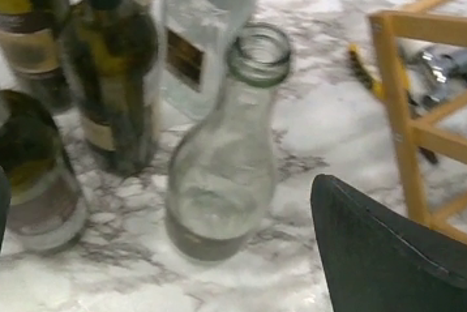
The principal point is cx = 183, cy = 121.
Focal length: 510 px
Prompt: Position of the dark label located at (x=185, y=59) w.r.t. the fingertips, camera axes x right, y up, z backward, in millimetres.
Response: (9, 74, -312)

